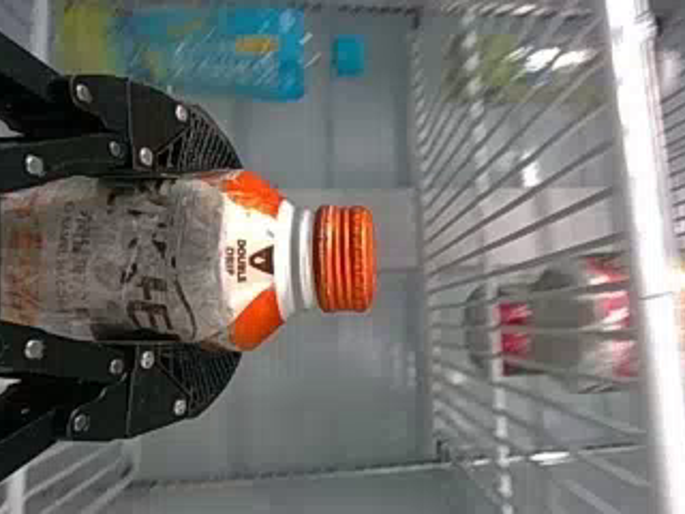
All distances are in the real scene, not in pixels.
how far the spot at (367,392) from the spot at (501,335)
approx 21.0 cm
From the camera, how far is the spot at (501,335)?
That's 29.6 cm.
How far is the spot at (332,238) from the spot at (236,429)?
They're about 36.5 cm apart.
